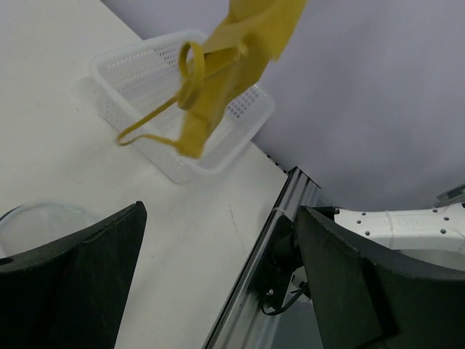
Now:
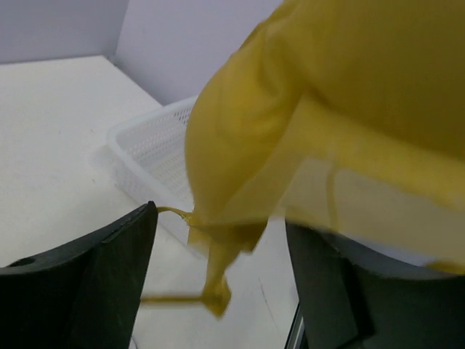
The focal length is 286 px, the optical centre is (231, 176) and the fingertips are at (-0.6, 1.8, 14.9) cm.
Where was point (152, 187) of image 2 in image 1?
[134, 118]
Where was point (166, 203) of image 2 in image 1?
[145, 131]
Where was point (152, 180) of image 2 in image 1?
[135, 112]
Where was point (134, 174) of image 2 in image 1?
[117, 105]
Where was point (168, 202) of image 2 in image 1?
[147, 130]
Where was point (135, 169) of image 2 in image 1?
[118, 101]
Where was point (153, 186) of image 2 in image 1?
[135, 118]
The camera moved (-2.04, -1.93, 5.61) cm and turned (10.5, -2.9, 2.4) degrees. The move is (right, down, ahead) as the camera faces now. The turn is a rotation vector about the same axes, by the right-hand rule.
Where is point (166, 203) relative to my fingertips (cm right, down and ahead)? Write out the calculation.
Match in image 1: (145, 131)
Lens distortion: small
Without the rotation = (145, 131) rotated by (-10.5, 2.9, -2.4) degrees = (161, 187)
Parallax in y = 187 - 203 = -16 px
Pixels from centre = 187 - 176 = 11 px
Depth = (focal length * move down - pixels from centre * move ahead) / parallax = (286 * (-1.93) - 11 * 5.61) / (-16) = (-551.98 - 61.71) / (-16) = -613.69 / (-16) = 38.4 cm
Right of the camera = (x - centre x) * depth / focal length = (166 - 231) * 38.4 / 286 = -8.7 cm
Down from the camera = (y - centre y) * depth / focal length = (203 - 176) * 38.4 / 286 = 3.6 cm
Offset = (right, down, depth) - fingertips = (-8.7, 3.6, 38.4) - (-0.6, 1.8, 14.9) = (-8.1, 1.8, 23.5) cm
Would closing now pinch that exact spot? no
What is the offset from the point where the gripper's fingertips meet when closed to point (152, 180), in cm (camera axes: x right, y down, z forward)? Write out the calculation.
Match in image 1: (135, 112)
Lens distortion: small, but the point shifts too little to triangulate reliably
Depth ~ 38.3 cm
Right of the camera = (x - centre x) * depth / focal length = (152 - 231) * 38.3 / 286 = -10.6 cm
Down from the camera = (y - centre y) * depth / focal length = (180 - 176) * 38.3 / 286 = 0.5 cm
Offset = (right, down, depth) - fingertips = (-10.6, 0.5, 38.3) - (-0.6, 1.8, 14.9) = (-10.0, -1.3, 23.4) cm
Would closing now pinch that exact spot? no
